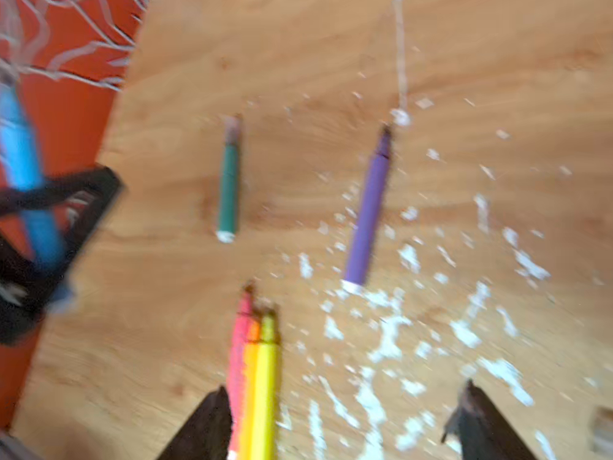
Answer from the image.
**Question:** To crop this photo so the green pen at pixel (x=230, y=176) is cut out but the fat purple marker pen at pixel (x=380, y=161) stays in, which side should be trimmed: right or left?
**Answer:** Left

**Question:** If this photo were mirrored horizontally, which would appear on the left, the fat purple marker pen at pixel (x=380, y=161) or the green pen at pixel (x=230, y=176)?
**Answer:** The fat purple marker pen

